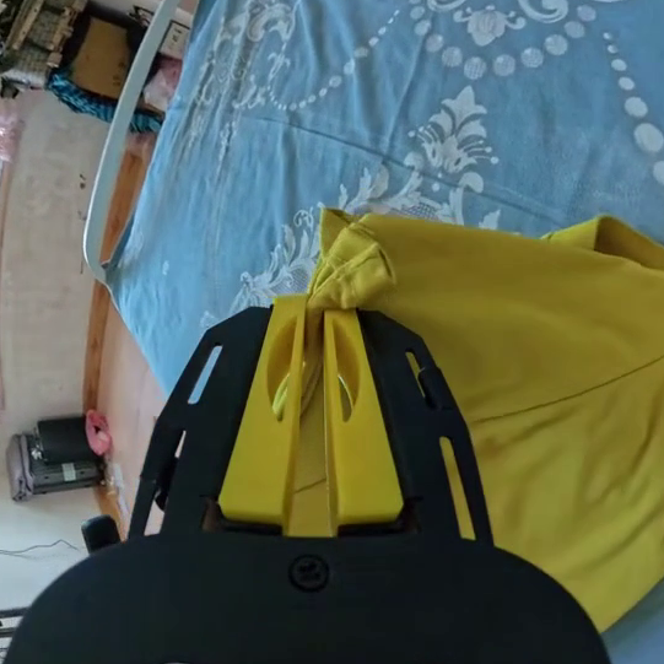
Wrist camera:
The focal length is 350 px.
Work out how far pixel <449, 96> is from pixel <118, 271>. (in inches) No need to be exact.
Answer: 43
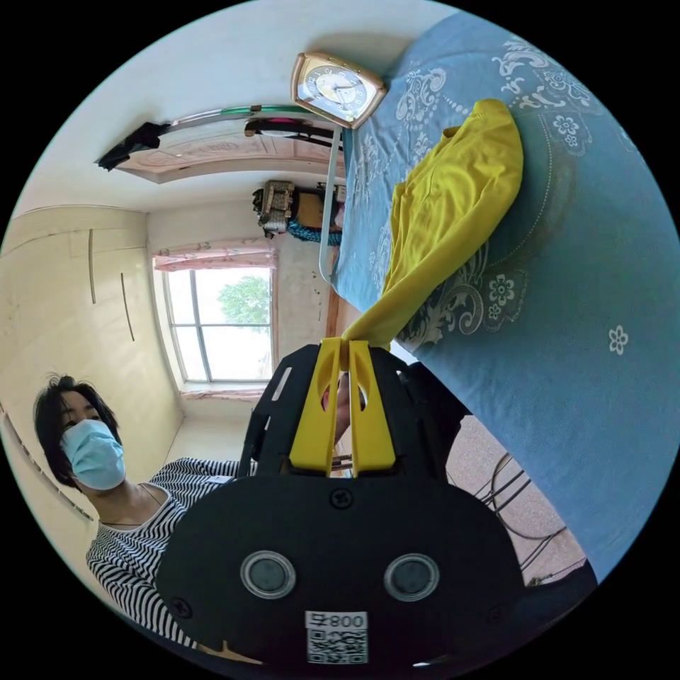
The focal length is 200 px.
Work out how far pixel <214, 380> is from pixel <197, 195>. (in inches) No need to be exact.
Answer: 187
